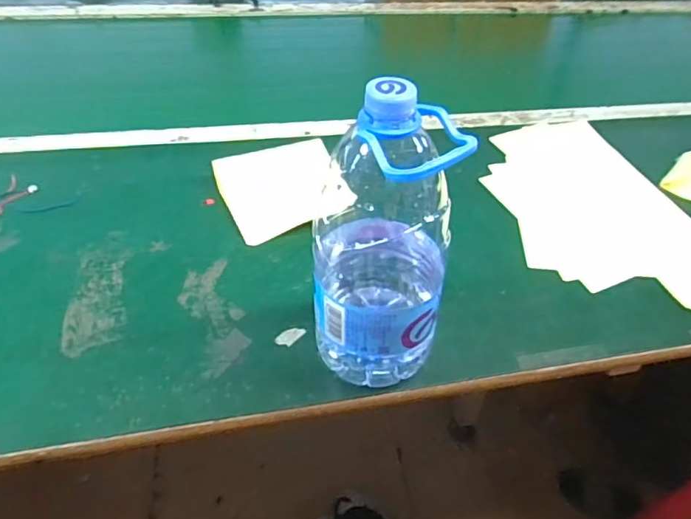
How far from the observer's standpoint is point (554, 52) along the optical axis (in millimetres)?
1261

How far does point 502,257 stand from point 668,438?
729 millimetres

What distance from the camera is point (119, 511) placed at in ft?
3.825

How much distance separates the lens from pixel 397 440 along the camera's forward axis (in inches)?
51.02

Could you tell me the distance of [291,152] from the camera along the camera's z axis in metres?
0.635

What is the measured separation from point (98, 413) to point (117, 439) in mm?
31

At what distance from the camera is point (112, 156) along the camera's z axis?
703 millimetres

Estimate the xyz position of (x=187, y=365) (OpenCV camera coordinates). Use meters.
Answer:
(-0.133, 0.090, 0.485)

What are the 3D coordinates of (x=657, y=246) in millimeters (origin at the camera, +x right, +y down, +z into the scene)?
(431, -18, 723)

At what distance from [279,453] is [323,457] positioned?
3.91 inches

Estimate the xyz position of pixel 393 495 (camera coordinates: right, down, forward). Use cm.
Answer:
(11.4, 53.7, 127.9)

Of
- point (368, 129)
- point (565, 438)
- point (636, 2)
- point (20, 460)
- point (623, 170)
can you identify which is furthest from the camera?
point (565, 438)

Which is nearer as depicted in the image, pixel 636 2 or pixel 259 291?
pixel 259 291

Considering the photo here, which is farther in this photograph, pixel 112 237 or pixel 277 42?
pixel 277 42

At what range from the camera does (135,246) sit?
587 millimetres

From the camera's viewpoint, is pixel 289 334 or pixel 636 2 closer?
pixel 289 334

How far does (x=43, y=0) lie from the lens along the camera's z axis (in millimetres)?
1046

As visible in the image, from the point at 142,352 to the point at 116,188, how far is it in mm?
239

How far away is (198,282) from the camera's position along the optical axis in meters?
0.552

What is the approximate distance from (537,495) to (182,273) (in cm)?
107.0

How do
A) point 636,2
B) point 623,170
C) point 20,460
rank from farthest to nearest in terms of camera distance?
point 636,2 > point 623,170 > point 20,460

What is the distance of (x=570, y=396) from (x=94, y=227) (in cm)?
102.1

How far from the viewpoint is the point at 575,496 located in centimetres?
122.6
